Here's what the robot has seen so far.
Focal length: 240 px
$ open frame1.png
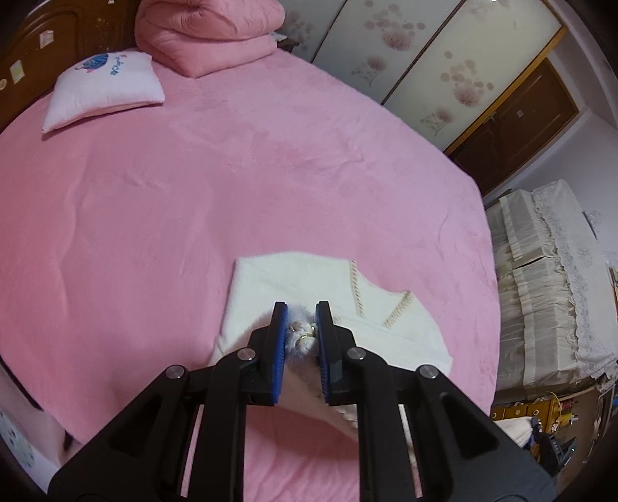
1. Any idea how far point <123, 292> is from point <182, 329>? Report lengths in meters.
0.147m
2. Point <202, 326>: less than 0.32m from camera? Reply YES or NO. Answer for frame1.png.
NO
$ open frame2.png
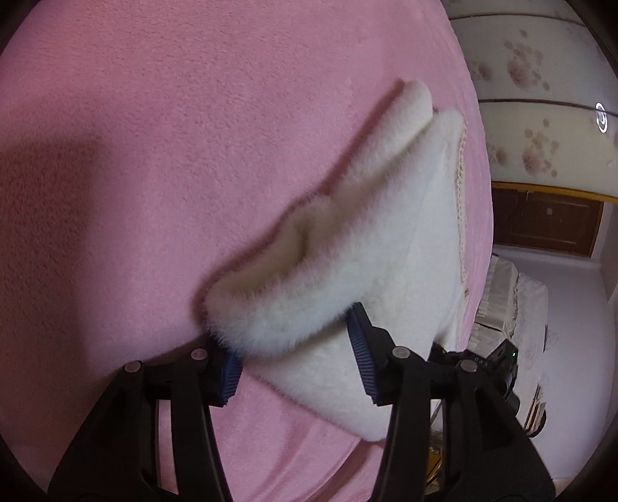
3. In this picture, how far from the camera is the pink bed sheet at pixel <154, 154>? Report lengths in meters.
0.061m
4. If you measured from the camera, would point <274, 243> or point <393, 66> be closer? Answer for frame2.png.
Point <274, 243>
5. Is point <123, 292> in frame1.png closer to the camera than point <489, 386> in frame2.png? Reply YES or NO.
NO
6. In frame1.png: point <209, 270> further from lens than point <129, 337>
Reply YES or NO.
YES
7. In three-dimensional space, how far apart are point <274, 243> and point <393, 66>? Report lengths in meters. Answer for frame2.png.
0.180m
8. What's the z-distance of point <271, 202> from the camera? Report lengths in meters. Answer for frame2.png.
0.097m
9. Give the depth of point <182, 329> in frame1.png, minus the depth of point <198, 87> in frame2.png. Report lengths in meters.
0.324m
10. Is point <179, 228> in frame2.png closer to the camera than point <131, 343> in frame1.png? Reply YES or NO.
YES
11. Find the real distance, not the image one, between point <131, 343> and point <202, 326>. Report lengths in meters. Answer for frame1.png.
0.156m
